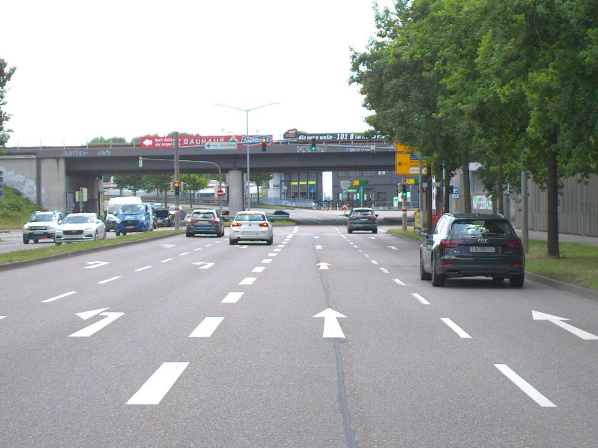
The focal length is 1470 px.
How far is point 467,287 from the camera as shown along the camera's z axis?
27.2 m

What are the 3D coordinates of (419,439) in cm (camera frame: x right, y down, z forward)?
(80, 143, 977)

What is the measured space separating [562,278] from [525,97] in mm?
6934

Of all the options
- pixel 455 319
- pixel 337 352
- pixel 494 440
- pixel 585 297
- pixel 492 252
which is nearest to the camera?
pixel 494 440

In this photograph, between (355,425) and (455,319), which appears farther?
(455,319)

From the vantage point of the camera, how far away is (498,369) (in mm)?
13867

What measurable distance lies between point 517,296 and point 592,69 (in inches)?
233

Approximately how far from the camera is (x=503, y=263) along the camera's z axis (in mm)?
27128

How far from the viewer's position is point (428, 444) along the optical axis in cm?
945

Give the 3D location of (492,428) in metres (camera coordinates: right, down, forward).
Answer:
(1.35, 1.41, 10.15)

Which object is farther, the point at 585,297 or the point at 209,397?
the point at 585,297

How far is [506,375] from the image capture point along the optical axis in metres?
13.5

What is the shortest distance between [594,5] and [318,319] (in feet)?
33.9

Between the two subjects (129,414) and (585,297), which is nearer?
(129,414)

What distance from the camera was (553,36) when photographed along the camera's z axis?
2938 cm

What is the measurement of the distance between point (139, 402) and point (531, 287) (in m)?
17.1

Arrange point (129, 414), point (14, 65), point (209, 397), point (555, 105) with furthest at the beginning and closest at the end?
point (14, 65) → point (555, 105) → point (209, 397) → point (129, 414)

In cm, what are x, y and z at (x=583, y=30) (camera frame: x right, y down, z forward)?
(548, -370, 2814)

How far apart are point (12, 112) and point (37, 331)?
62319 millimetres

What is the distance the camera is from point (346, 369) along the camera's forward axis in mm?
13748

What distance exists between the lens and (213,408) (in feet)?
36.3

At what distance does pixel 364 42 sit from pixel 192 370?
152 feet

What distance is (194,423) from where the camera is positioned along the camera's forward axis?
10313 millimetres
